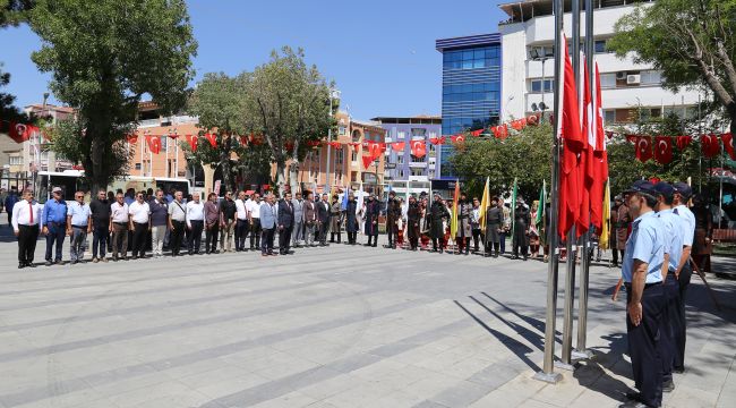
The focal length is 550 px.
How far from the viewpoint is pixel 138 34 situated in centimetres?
1485

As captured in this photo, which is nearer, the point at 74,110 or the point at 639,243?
the point at 639,243

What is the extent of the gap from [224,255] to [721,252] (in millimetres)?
18922

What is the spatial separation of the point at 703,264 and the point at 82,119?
17617 millimetres

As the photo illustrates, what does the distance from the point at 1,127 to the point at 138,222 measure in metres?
8.50

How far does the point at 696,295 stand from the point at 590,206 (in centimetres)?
658

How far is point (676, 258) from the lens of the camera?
489 cm

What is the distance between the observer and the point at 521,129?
30125mm

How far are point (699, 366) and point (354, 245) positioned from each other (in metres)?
15.1

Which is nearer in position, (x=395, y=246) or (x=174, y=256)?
(x=174, y=256)

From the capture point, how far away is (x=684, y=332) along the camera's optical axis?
5.78 meters

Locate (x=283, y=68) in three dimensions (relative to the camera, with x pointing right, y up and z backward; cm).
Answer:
(-471, 756, -3078)

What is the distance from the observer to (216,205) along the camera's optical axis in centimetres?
1616

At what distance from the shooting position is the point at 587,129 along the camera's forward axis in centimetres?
559

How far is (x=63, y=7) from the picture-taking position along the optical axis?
14102mm

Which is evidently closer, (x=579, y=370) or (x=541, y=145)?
(x=579, y=370)

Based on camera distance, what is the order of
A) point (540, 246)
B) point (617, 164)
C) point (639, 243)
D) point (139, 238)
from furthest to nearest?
point (617, 164) → point (540, 246) → point (139, 238) → point (639, 243)

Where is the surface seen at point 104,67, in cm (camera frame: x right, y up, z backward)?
(-714, 370, -1495)

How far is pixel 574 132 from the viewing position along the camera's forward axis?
5129 millimetres

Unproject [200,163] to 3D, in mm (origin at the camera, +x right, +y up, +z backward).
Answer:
(-13451, 3237, -44375)

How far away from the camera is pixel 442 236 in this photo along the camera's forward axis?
18.0m

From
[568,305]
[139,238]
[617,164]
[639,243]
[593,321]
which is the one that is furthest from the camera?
[617,164]

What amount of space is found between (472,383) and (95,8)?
13596 mm
